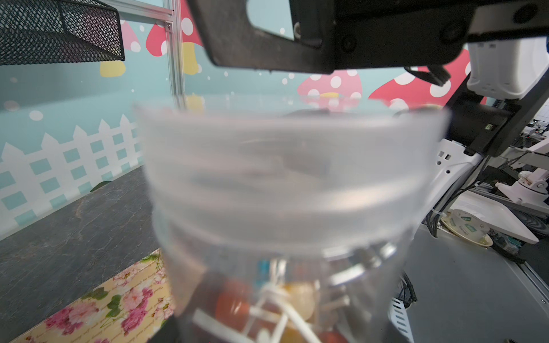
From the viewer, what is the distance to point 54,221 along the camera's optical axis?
0.438m

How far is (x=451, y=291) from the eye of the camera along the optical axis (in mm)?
483

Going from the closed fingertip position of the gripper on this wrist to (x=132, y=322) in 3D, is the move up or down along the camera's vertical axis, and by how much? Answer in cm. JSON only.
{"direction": "down", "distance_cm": 19.2}

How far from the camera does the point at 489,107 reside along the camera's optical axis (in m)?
0.286

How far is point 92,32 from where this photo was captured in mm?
380

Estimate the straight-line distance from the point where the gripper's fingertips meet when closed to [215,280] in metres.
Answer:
0.180

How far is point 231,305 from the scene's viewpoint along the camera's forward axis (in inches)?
3.00

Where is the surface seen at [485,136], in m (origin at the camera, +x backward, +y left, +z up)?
(-0.289, -0.314, 0.042)

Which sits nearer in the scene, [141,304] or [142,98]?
[141,304]

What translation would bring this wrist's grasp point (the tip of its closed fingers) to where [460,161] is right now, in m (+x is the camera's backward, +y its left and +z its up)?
(-0.212, -0.294, 0.057)

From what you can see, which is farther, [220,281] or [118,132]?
[118,132]

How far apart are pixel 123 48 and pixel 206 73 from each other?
0.350 m

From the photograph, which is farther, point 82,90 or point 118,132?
point 118,132

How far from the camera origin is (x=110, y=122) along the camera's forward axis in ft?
1.866

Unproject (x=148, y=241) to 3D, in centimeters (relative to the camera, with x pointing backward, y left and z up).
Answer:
(-44.1, 29.7, -16.3)

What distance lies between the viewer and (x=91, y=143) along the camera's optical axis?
534 mm

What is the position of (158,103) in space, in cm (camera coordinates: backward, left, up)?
(-71.3, 44.2, 22.0)

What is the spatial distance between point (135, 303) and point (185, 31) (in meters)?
0.758

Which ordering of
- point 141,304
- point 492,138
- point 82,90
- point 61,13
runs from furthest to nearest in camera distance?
point 82,90
point 61,13
point 141,304
point 492,138

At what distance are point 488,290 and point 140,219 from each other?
36.23 inches

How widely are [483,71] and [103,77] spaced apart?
31.12 inches

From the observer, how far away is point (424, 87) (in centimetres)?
54.9

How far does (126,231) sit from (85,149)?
263mm

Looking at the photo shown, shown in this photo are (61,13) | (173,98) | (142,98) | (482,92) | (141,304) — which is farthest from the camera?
(173,98)

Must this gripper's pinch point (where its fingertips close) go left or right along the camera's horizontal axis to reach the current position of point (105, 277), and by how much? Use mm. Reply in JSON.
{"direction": "left", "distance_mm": 330}

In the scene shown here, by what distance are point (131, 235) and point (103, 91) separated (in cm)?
38.1

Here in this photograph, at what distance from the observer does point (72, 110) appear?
1.562 ft
